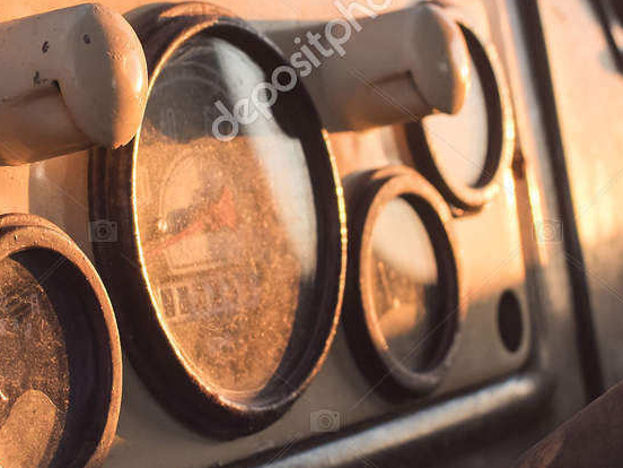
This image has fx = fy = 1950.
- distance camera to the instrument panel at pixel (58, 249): 0.455 m
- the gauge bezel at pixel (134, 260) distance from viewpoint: 0.473 m
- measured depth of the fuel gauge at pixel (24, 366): 0.454 m
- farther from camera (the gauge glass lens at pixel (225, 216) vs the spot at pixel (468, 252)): the spot at pixel (468, 252)
